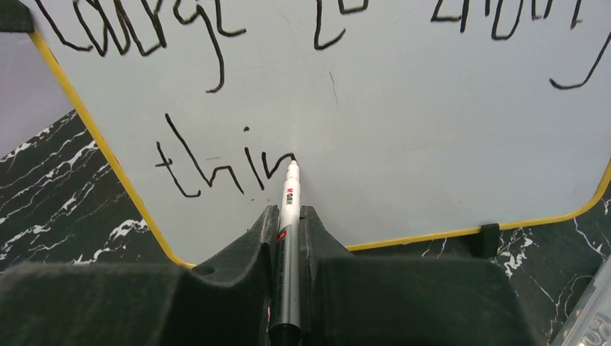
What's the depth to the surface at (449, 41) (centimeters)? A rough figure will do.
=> About 17 cm.
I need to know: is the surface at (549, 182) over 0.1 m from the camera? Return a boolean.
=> True
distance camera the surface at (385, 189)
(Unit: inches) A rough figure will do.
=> It's roughly 9 in from the lens.
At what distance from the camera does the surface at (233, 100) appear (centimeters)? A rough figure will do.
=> The surface at (233, 100) sits about 19 cm away.
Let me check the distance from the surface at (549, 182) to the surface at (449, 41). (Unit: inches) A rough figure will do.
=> Looks like 5 in.
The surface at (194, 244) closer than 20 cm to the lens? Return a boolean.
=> False
